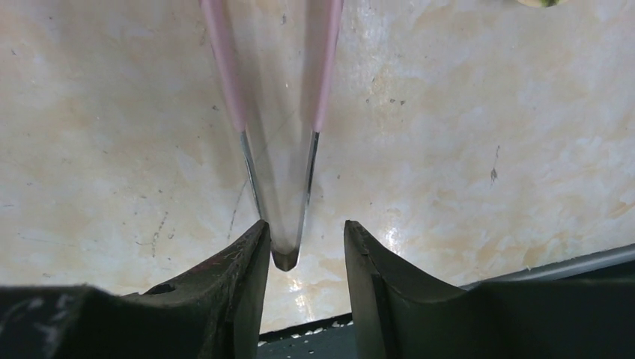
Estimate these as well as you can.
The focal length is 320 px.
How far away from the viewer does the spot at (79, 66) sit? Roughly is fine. I'd say 5in.
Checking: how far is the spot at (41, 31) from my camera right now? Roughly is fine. 5in from the camera.
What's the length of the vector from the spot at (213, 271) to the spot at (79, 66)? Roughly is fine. The distance is about 5in.
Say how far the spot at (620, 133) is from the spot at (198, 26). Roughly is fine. Straight line: 9in.
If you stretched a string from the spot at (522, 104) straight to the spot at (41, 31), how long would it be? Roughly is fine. The distance is about 9in.
